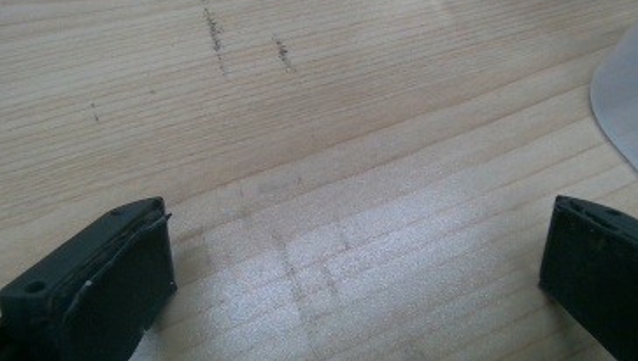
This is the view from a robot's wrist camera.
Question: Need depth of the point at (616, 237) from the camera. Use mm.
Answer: 68 millimetres, roughly.

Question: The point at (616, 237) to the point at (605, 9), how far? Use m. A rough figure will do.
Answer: That's roughly 0.12 metres.

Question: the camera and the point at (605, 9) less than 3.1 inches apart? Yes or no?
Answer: No

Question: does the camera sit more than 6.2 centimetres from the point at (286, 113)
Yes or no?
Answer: Yes

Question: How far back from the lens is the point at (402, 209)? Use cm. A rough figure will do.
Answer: Its depth is about 11 centimetres.

